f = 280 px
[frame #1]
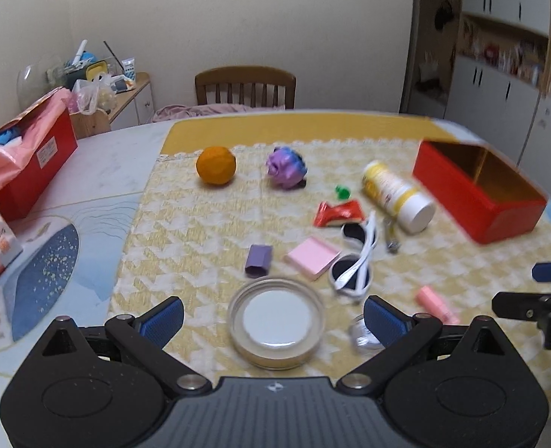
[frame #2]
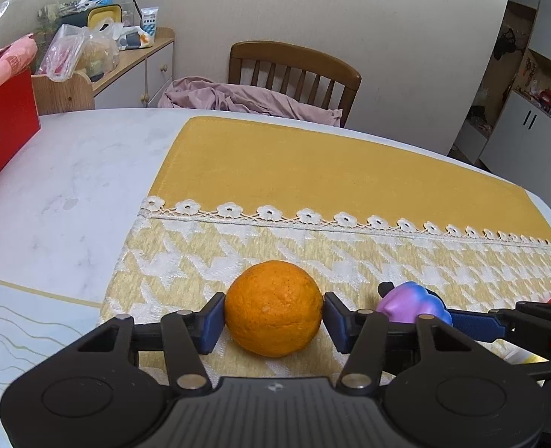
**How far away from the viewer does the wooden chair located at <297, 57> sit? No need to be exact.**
82cm

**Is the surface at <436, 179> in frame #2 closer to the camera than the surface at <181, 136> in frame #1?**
Yes

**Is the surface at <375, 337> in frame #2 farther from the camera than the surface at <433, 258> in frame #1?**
No

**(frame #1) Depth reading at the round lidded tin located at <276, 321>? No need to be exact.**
21cm

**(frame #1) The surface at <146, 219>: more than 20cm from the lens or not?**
Yes

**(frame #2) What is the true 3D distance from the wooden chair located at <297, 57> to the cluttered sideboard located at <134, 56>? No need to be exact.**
52cm

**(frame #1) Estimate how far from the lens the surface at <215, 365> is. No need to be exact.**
20cm

